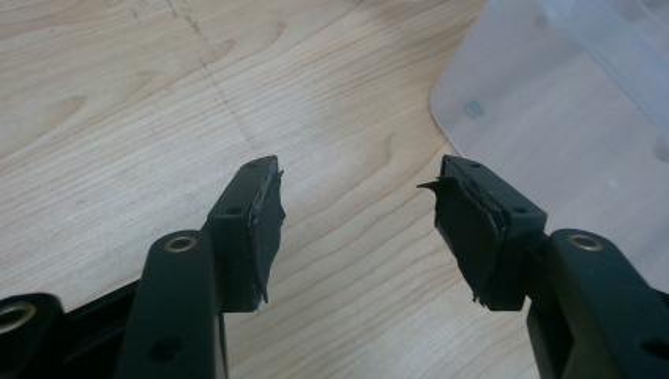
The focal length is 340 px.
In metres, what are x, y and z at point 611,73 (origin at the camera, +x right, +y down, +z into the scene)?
(0.086, -0.036, 0.105)

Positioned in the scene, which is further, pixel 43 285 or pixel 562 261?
pixel 43 285

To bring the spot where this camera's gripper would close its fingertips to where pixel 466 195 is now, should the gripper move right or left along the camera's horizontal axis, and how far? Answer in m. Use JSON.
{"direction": "right", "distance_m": 0.031}

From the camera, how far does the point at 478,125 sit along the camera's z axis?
0.572ft

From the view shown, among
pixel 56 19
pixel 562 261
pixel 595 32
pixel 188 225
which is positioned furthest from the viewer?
pixel 56 19

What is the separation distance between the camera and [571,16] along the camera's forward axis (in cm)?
10.8

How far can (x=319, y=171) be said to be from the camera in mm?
181

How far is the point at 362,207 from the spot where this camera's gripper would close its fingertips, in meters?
0.072

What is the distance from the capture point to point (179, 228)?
0.530 ft

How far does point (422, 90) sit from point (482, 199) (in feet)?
0.449

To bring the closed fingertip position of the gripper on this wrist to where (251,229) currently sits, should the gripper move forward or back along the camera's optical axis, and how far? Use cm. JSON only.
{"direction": "back", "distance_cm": 3.0}

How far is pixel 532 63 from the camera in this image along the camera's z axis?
134 mm

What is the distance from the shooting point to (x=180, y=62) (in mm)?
190

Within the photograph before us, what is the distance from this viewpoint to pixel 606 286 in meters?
0.059

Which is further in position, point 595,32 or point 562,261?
point 595,32

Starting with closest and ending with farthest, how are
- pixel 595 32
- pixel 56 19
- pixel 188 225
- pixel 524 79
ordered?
pixel 595 32
pixel 524 79
pixel 188 225
pixel 56 19

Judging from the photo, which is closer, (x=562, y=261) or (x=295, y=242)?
(x=562, y=261)

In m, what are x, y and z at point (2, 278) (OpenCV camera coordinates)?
(-0.141, 0.038, 0.145)

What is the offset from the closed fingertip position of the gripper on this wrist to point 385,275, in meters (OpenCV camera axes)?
(0.020, 0.047, 0.060)

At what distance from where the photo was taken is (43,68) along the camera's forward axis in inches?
6.99

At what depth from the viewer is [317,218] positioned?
0.172 m

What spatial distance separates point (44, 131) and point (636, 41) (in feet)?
0.789

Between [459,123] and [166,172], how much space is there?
0.154 metres

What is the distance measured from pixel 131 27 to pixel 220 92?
6.6 cm

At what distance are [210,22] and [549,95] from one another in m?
0.183

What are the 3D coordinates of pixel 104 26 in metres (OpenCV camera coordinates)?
(-0.129, -0.092, 0.191)
